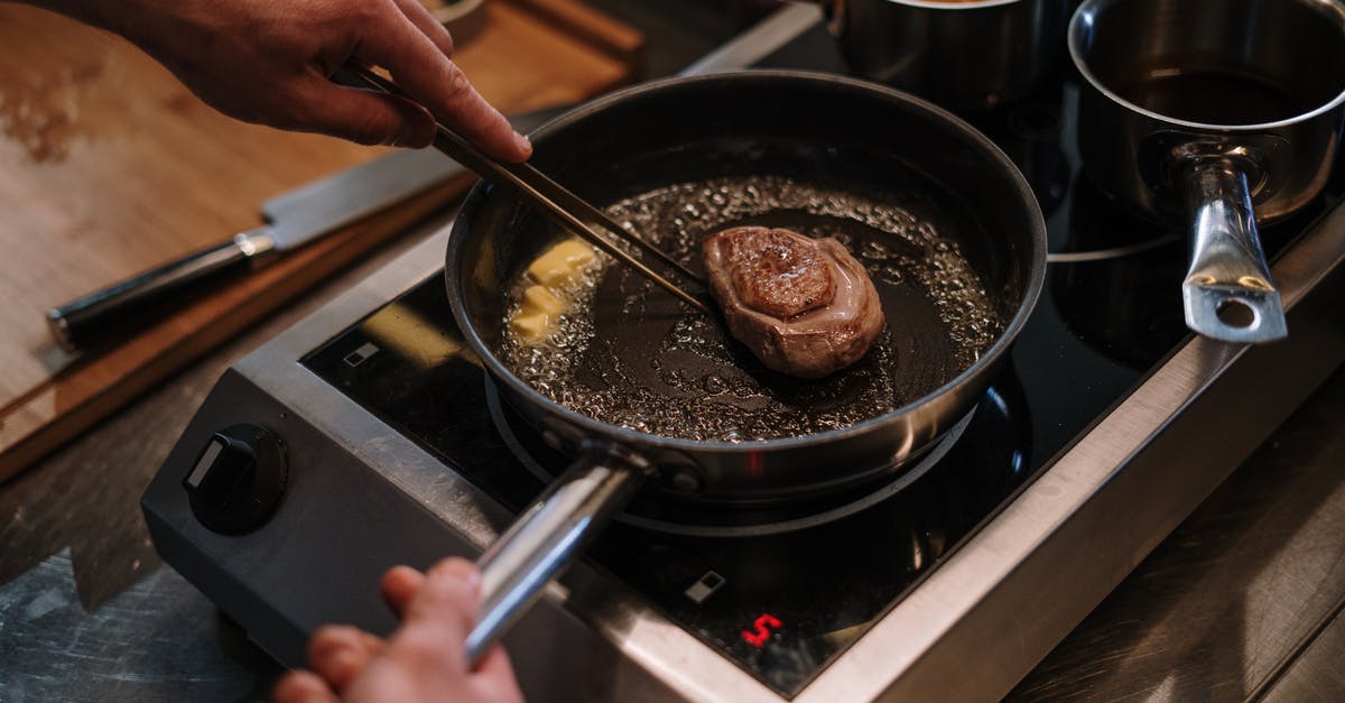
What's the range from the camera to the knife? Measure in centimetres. 111.2
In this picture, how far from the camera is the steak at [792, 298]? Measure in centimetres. 88.1
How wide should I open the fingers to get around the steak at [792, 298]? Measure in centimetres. 6.6
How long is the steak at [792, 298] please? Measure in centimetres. 9.3
